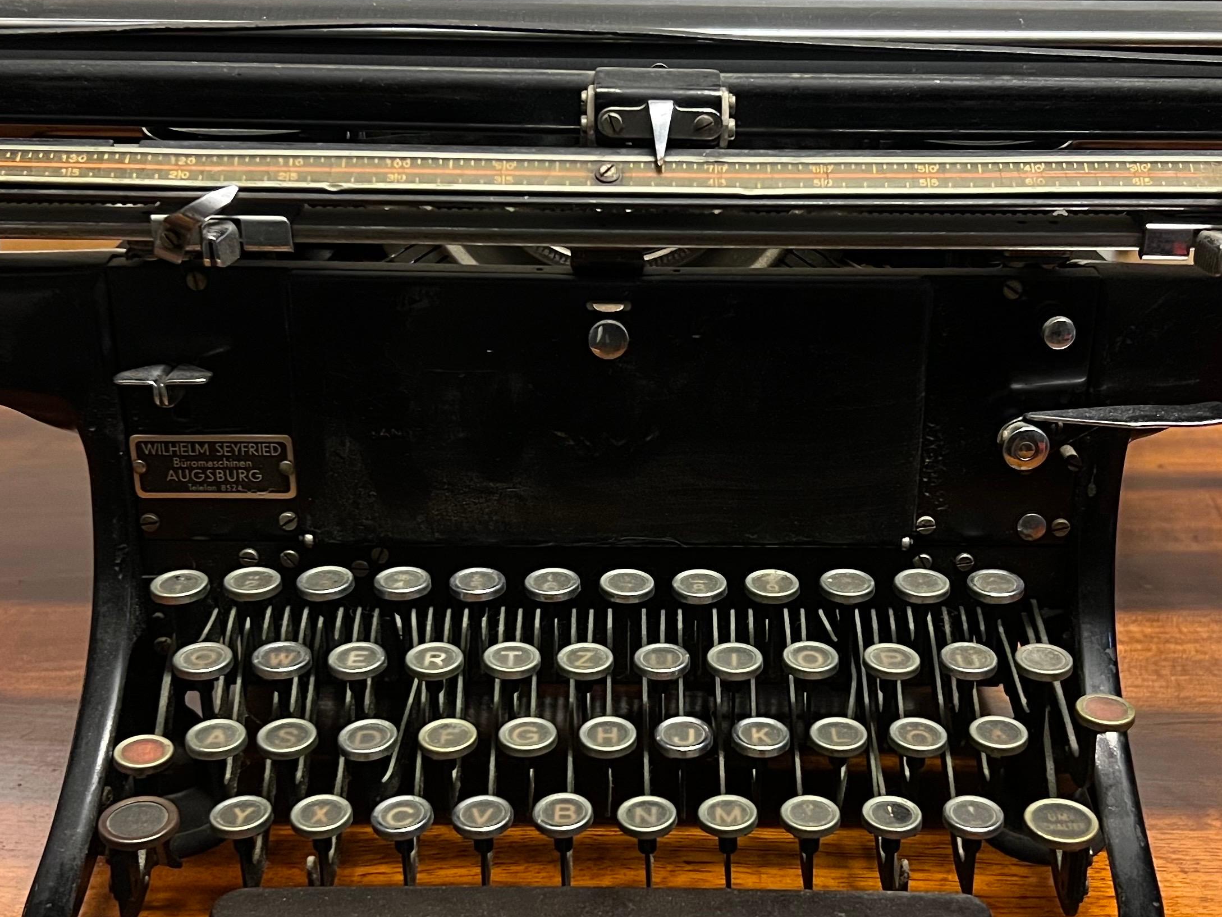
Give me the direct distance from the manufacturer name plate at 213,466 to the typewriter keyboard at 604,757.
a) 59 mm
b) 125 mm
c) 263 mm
b

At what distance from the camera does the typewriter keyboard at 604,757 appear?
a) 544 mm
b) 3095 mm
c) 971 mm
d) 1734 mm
a

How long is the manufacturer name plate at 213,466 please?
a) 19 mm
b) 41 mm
b

